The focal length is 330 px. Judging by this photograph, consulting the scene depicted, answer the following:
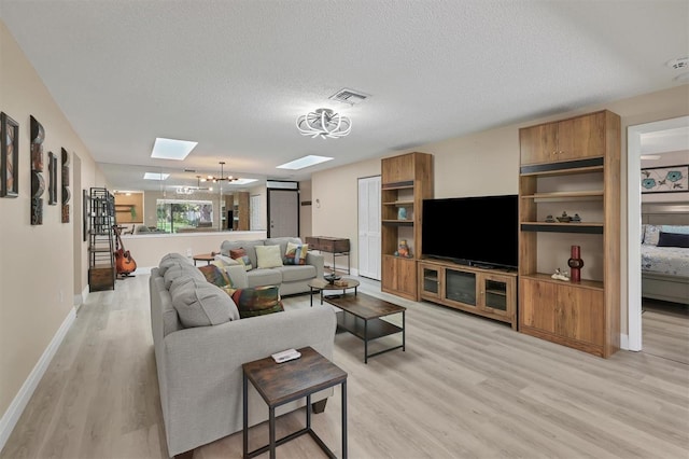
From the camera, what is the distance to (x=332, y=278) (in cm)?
420

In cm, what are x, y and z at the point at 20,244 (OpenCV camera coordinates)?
(-225, 10, 228)

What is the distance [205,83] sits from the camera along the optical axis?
2.83 metres

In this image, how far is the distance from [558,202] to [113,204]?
7979 mm

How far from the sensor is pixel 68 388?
2492 mm

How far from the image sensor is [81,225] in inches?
196

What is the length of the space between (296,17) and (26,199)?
91.6 inches

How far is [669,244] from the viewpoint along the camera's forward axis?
5.29 metres

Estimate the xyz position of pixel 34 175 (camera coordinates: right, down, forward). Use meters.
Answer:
(-2.38, -0.42, 2.52)

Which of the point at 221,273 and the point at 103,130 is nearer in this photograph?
the point at 221,273

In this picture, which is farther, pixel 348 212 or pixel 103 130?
pixel 348 212

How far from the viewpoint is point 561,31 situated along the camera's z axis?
6.78ft

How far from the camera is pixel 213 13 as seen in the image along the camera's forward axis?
1870 millimetres

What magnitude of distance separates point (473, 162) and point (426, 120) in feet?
3.74

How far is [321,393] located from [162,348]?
100 cm

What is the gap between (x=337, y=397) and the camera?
2.42 m

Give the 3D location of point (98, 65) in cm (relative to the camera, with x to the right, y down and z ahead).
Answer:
(-186, -124, 248)

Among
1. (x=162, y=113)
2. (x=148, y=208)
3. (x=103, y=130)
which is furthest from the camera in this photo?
(x=148, y=208)

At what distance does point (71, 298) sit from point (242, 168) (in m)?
4.42

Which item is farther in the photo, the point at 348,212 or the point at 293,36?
the point at 348,212

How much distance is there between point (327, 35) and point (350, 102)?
125 cm

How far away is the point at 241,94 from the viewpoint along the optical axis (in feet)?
10.1

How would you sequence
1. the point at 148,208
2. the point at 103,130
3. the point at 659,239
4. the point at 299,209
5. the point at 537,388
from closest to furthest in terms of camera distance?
the point at 537,388, the point at 103,130, the point at 659,239, the point at 148,208, the point at 299,209
